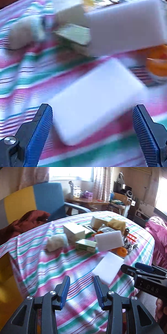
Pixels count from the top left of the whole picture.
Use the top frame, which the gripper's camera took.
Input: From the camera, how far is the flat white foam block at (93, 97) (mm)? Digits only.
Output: 171
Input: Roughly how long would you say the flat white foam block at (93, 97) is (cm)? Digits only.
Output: 9.8
